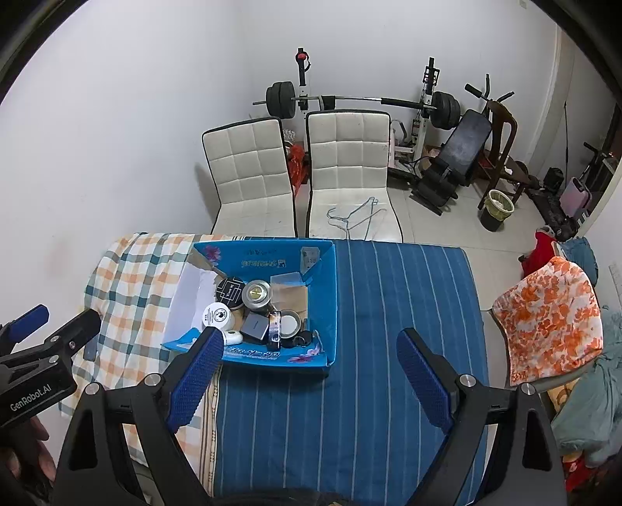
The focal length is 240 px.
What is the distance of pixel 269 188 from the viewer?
1.128 metres

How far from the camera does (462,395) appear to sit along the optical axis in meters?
0.067

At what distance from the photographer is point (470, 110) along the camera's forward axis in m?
1.226

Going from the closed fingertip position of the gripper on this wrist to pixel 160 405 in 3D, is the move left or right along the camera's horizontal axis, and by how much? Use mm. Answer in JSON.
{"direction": "left", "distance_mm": 56}

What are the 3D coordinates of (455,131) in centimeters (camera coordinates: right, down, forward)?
(105.5, -97.3, 133.7)

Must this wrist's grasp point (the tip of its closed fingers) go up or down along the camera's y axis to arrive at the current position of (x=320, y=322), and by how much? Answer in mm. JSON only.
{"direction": "down", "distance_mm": 88}

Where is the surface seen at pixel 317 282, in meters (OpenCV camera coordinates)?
(0.012, 0.043, 0.562)

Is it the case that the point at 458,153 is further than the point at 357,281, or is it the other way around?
the point at 458,153

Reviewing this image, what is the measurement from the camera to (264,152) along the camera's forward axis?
982 mm

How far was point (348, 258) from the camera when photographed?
0.652m

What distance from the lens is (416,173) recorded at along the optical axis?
179.3cm

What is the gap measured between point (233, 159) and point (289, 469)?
1153 mm

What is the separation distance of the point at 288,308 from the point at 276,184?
741 mm

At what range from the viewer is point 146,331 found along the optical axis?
0.561m

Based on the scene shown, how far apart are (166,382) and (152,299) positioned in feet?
2.275

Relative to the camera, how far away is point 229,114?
54.22 inches

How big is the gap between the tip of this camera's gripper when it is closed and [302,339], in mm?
400

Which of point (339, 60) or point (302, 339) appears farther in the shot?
point (339, 60)

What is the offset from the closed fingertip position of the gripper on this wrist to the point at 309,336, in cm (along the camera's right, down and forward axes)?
(-0.6, 12.2, 38.4)

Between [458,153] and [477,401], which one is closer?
[477,401]

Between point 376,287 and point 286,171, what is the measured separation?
73.1cm

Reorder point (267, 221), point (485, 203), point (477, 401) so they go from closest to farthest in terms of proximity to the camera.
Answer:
1. point (477, 401)
2. point (267, 221)
3. point (485, 203)

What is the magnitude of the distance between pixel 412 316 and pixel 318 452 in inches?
15.42

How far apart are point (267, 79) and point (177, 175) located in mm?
1169

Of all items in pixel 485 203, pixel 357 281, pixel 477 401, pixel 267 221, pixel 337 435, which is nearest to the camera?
pixel 477 401

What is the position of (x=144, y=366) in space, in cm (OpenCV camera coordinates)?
(-46.8, 28.6, 50.8)

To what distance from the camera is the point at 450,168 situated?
139.6cm
